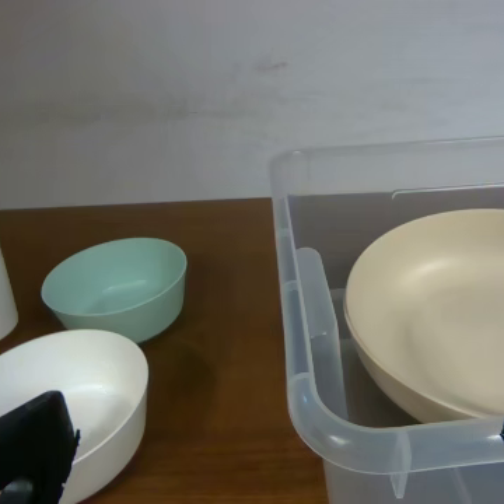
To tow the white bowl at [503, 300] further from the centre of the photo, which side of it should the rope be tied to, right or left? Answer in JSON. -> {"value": "right"}
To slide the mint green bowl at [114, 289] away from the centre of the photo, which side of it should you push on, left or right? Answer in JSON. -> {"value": "right"}
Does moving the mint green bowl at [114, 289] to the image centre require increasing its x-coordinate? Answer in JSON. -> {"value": "yes"}
